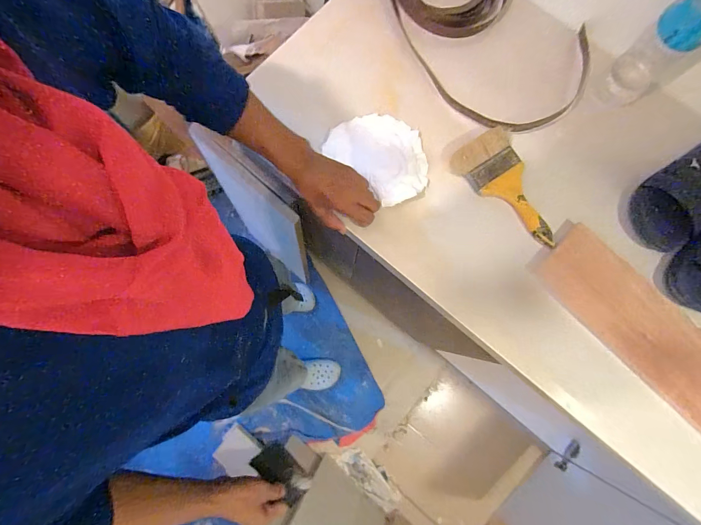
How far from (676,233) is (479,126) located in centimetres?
37.5

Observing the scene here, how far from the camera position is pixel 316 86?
61.8 centimetres

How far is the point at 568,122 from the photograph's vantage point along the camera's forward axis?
0.683 meters

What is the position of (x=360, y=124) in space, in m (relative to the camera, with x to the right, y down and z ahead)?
(0.018, -0.253, 0.597)

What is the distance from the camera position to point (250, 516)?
0.514 m

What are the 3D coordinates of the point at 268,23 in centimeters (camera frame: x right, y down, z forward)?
(-22.9, -67.0, 91.7)

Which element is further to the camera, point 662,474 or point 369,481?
point 369,481

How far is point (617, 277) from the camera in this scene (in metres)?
0.546

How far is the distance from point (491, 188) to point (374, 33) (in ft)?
1.220

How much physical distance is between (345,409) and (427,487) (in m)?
0.451

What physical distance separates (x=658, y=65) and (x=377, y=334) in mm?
1109

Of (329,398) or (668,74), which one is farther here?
(329,398)

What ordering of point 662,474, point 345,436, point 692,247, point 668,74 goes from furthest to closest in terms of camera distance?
point 345,436 > point 668,74 > point 692,247 > point 662,474

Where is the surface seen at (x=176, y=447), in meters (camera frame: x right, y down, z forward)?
(-0.647, 0.691, 1.218)

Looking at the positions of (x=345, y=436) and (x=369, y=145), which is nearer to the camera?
(x=369, y=145)

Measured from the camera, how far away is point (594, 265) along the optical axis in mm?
548

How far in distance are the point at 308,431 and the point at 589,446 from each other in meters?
1.038

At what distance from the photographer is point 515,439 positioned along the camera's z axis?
1317mm

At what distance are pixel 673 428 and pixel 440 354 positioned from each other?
0.879m

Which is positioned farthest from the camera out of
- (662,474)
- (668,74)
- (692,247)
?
(668,74)

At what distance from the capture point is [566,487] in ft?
3.667

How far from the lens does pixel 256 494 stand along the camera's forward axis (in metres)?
0.509

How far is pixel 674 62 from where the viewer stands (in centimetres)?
59.9
